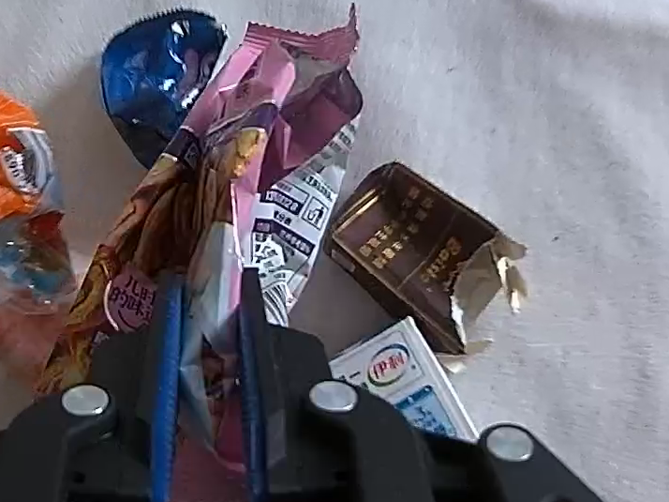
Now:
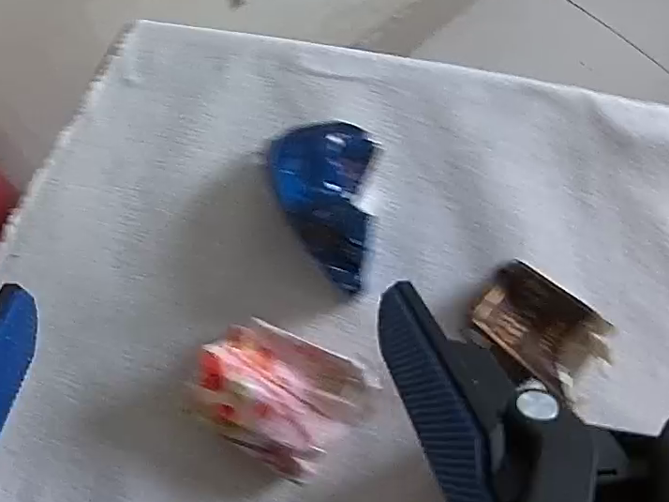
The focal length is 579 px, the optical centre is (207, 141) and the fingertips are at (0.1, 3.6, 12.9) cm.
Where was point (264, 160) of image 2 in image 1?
[102, 60]
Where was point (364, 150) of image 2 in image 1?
[213, 40]
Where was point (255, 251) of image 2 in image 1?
[96, 164]
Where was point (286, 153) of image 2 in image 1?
[131, 50]
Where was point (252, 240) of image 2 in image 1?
[93, 151]
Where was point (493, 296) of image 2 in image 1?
[362, 209]
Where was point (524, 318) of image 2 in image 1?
[403, 235]
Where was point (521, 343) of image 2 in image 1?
[397, 270]
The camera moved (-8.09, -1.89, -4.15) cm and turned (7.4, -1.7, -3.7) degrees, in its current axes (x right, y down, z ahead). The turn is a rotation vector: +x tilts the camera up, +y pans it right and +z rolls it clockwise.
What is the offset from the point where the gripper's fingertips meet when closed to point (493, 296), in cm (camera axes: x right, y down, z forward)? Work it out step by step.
Match in image 1: (362, 209)
Lens distortion: too large to triangulate
Depth ≈ 27.0 cm
Right of the camera ≈ 15.1 cm
Down from the camera ≈ 8.2 cm
Offset = (right, down, depth) - fingertips = (15.1, 8.2, 27.0) - (0.1, 3.6, 12.9) = (15.0, 4.6, 14.1) cm
Between the fingers? no
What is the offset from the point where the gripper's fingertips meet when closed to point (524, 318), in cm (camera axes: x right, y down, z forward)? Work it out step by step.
Match in image 1: (403, 235)
Lens distortion: too large to triangulate
Depth ≈ 26.0 cm
Right of the camera ≈ 16.6 cm
Down from the camera ≈ 9.2 cm
Offset = (right, down, depth) - fingertips = (16.6, 9.2, 26.0) - (0.1, 3.6, 12.9) = (16.5, 5.6, 13.1) cm
Between the fingers? no
